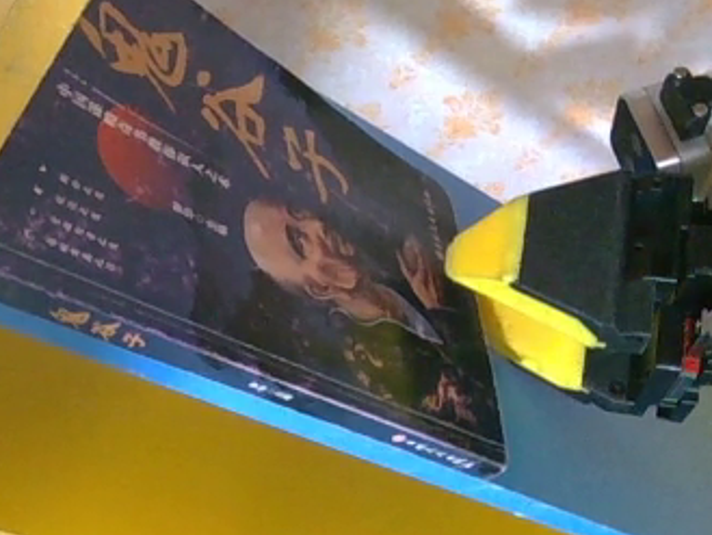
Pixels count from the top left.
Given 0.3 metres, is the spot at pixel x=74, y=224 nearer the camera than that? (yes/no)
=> Yes.
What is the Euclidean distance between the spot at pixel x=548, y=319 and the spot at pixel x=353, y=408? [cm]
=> It comes to 8.1 centimetres.
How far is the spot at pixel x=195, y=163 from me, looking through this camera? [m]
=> Estimated at 0.288 metres.
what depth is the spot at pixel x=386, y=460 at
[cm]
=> Its depth is about 30.4 centimetres.
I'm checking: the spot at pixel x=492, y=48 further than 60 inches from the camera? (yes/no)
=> No.
